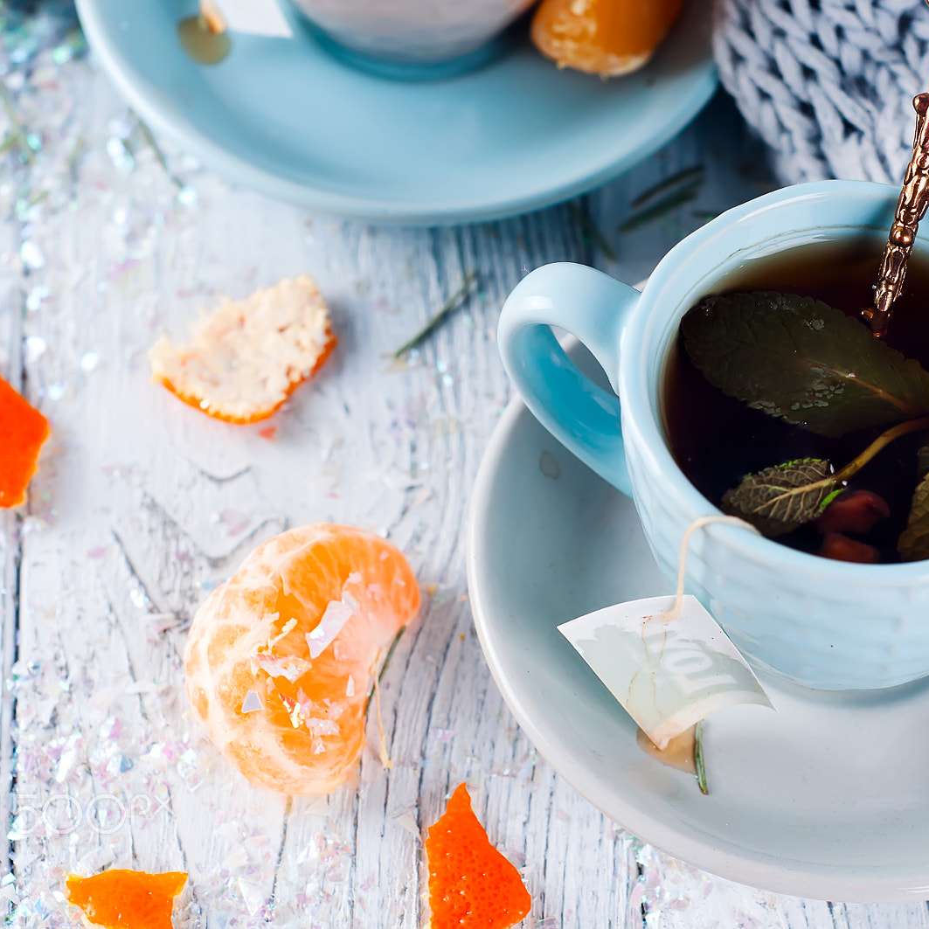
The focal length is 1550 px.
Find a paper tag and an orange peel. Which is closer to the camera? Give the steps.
Paper tag: pixel (663, 662), depth ~ 25.3 cm
Orange peel: pixel (250, 353), depth ~ 33.7 cm
Comparison: 25.3 < 33.7
Closer: paper tag
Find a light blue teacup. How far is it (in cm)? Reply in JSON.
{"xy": [763, 571], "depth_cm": 22.8}
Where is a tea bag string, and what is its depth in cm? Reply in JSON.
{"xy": [686, 551], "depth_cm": 23.6}
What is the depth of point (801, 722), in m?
0.27
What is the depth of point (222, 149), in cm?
32.5
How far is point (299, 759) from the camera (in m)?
0.28
